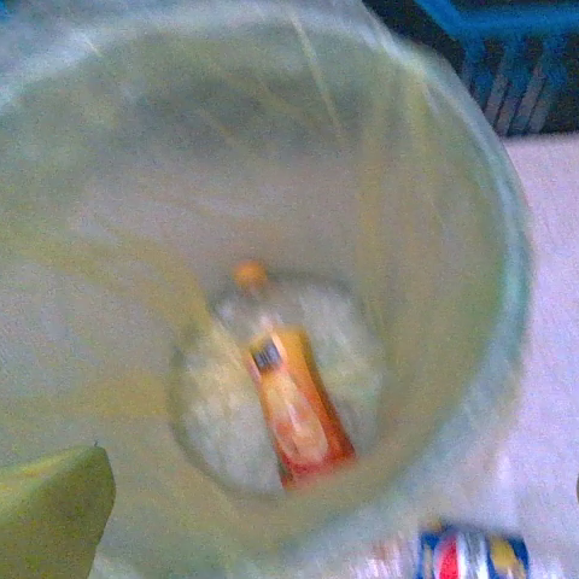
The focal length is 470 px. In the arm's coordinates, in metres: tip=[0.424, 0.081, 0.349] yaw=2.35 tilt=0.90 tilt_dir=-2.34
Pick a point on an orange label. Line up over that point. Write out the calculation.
Orange label: pixel (309, 437)
Spot straight below the gripper: (350, 487)
Gap right in the picture ≈ -0.035 m
Gap up in the picture ≈ 0.049 m
Picture right, in the arm's axes = (cos(yaw), sin(yaw)) = (cos(2.35), sin(2.35)) = (-0.703, 0.711)
Picture up, in the arm's axes = (-sin(yaw), cos(yaw)) = (-0.711, -0.703)
Move = gap right × picture right + gap up × picture up = -0.035 × (-0.703, 0.711) + 0.049 × (-0.711, -0.703) = (-0.010, -0.059) m
New position = tip + move = (0.424, 0.081) + (-0.010, -0.059) = (0.414, 0.022) m
Distance to move = √((-0.010)² + (-0.059)²) = 0.060 m
Already lined up (within 0.02 m)? 0.060 ≥ 0.02, so no
